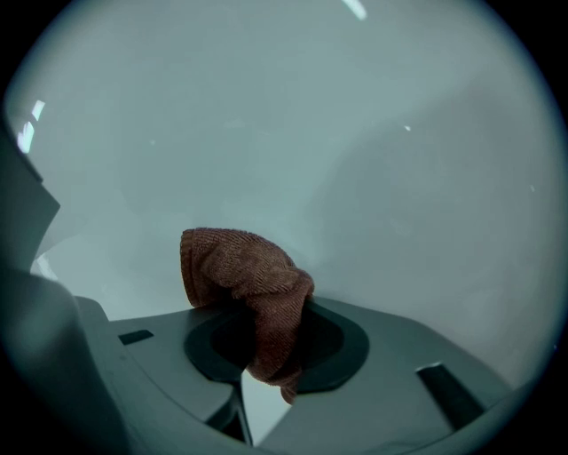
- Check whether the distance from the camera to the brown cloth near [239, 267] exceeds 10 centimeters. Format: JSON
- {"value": false}
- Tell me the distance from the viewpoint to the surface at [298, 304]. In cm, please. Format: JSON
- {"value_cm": 7.5}
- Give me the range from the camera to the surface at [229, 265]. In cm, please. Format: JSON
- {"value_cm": 8.0}
